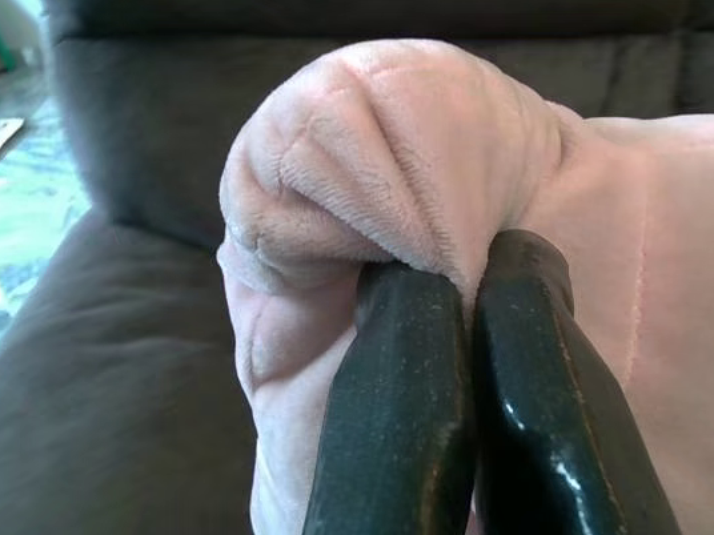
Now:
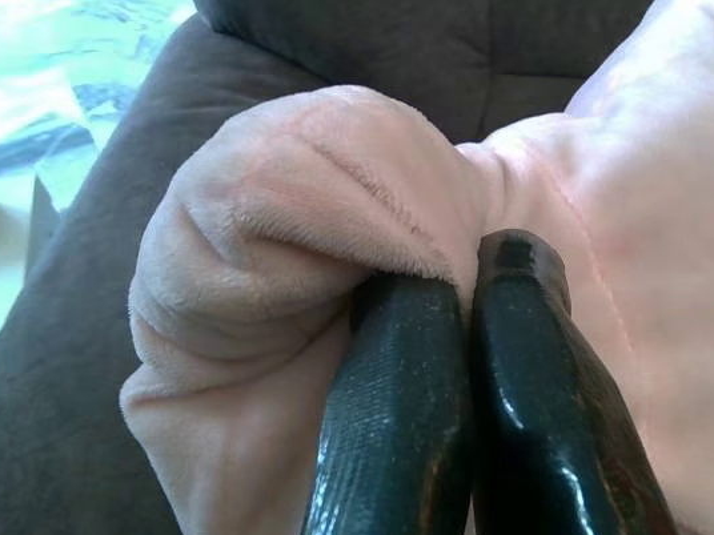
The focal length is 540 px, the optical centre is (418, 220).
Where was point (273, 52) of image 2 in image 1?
[171, 237]
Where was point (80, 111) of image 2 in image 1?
[0, 292]
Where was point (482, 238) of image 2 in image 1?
moved
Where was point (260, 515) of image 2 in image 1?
out of view
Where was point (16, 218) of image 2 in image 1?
out of view
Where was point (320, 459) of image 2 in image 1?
on the gripper
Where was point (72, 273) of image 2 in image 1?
out of view
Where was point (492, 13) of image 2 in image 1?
hidden
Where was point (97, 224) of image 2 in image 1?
out of view
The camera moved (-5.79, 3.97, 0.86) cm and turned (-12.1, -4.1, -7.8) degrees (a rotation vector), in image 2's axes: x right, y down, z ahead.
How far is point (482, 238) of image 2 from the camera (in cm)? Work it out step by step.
In image 1: it moved, so can't triangulate
Estimated depth ≈ 9.3 cm
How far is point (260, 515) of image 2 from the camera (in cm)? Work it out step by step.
In image 1: out of view, so can't triangulate
Estimated depth ≈ 9.4 cm
